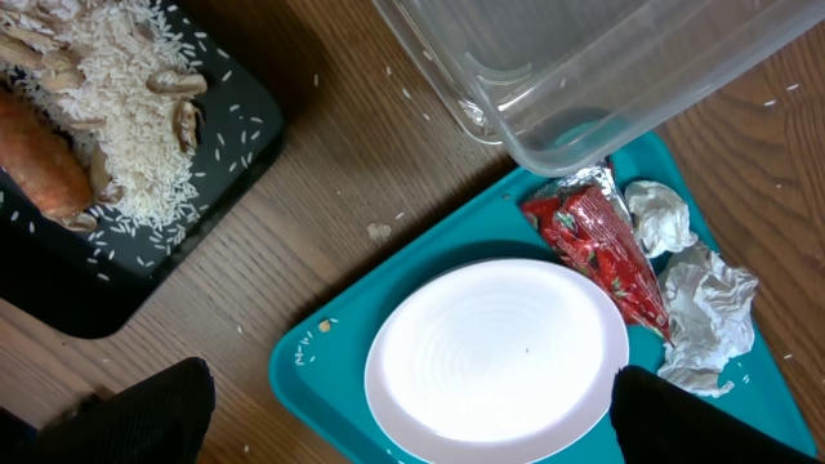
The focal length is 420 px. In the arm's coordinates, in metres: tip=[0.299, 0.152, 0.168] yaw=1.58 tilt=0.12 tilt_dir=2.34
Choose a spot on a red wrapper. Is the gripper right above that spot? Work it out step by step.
Red wrapper: at (576, 221)
Going straight down, the gripper lands at: (388, 182)
Gap right in the image ≈ 0.109 m
Gap up in the image ≈ -0.016 m
Image right, in the arm's axes = (cos(yaw), sin(yaw)) = (cos(1.58), sin(1.58)) = (-0.009, 1.000)
Image up, in the arm's axes = (-sin(yaw), cos(yaw)) = (-1.000, -0.009)
Move = gap right × image right + gap up × image up = 0.109 × (-0.009, 1.000) + (-0.016) × (-1.000, -0.009) = (0.015, 0.109) m
Target = tip + move = (0.299, 0.152) + (0.015, 0.109) = (0.314, 0.261) m
Length of the move = √(0.015² + 0.109²) = 0.110 m
Lined up (within 0.02 m)? 0.110 ≥ 0.02, so no
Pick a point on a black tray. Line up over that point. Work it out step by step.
Black tray: at (53, 285)
Going straight down, the gripper lands at: (388, 182)
Gap right in the image ≈ -0.203 m
Gap up in the image ≈ -0.057 m
Image right, in the arm's axes = (cos(yaw), sin(yaw)) = (cos(1.58), sin(1.58)) = (-0.009, 1.000)
Image up, in the arm's axes = (-sin(yaw), cos(yaw)) = (-1.000, -0.009)
Move = gap right × image right + gap up × image up = -0.203 × (-0.009, 1.000) + (-0.057) × (-1.000, -0.009) = (0.059, -0.202) m
Target = tip + move = (0.299, 0.152) + (0.059, -0.202) = (0.358, -0.050) m
Length of the move = √(0.059² + (-0.202)²) = 0.210 m
Already lined up (within 0.02 m)? 0.210 ≥ 0.02, so no
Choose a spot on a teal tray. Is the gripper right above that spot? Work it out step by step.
Teal tray: at (485, 232)
Going straight down, the gripper lands at: (388, 182)
Gap right in the image ≈ 0.062 m
Gap up in the image ≈ -0.033 m
Image right, in the arm's axes = (cos(yaw), sin(yaw)) = (cos(1.58), sin(1.58)) = (-0.009, 1.000)
Image up, in the arm's axes = (-sin(yaw), cos(yaw)) = (-1.000, -0.009)
Move = gap right × image right + gap up × image up = 0.062 × (-0.009, 1.000) + (-0.033) × (-1.000, -0.009) = (0.032, 0.062) m
Target = tip + move = (0.299, 0.152) + (0.032, 0.062) = (0.331, 0.214) m
Length of the move = √(0.032² + 0.062²) = 0.070 m
Lined up (within 0.02 m)? 0.070 ≥ 0.02, so no
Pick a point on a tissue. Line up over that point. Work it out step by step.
Tissue: at (658, 206)
Going straight down, the gripper lands at: (388, 182)
Gap right in the image ≈ 0.159 m
Gap up in the image ≈ -0.008 m
Image right, in the arm's axes = (cos(yaw), sin(yaw)) = (cos(1.58), sin(1.58)) = (-0.009, 1.000)
Image up, in the arm's axes = (-sin(yaw), cos(yaw)) = (-1.000, -0.009)
Move = gap right × image right + gap up × image up = 0.159 × (-0.009, 1.000) + (-0.008) × (-1.000, -0.009) = (0.007, 0.159) m
Target = tip + move = (0.299, 0.152) + (0.007, 0.159) = (0.306, 0.311) m
Length of the move = √(0.007² + 0.159²) = 0.159 m
Already lined up (within 0.02 m)? 0.159 ≥ 0.02, so no
